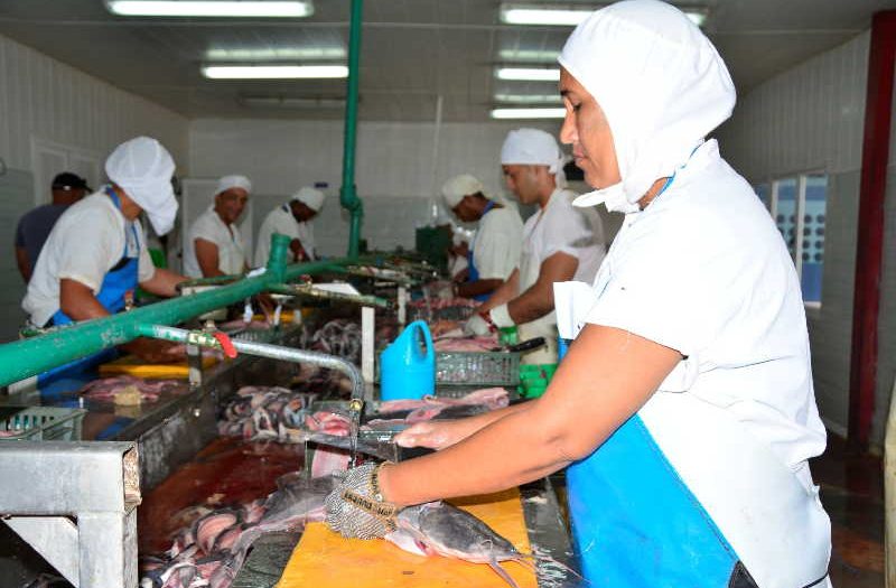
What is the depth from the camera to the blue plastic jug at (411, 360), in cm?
304.5
